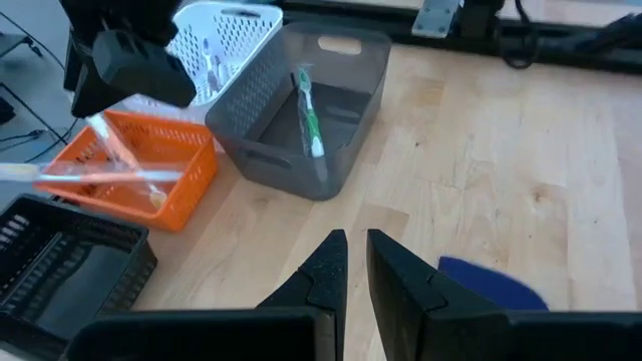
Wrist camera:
Please say which way the orange bin @ [164, 140] must be moved horizontally for it to be centred in this photo. -> right
Please state how far the orange bin @ [164, 140] has to travel left/right, up/down and forward/back, in directions relative to the camera, to get to the grey bin @ [253, 115]. (Unit: mm) -> right: 99 mm; up: 32 mm; forward: 15 mm
